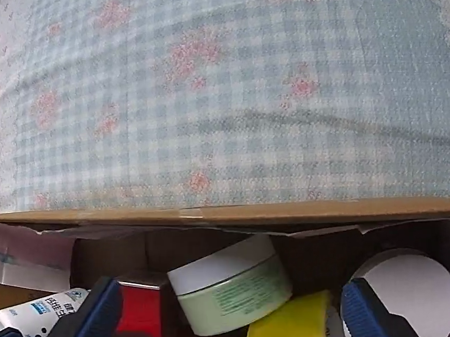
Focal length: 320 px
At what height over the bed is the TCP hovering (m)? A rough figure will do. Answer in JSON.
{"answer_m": 0.10}
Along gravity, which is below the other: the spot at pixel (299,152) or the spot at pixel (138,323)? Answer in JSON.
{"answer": "spot at pixel (299,152)"}
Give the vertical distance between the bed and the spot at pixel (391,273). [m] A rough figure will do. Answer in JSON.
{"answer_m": 0.05}
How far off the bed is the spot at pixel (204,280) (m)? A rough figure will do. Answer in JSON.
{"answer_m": 0.06}
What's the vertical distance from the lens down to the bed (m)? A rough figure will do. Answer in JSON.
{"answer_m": 0.22}
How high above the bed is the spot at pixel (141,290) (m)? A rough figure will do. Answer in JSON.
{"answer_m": 0.04}
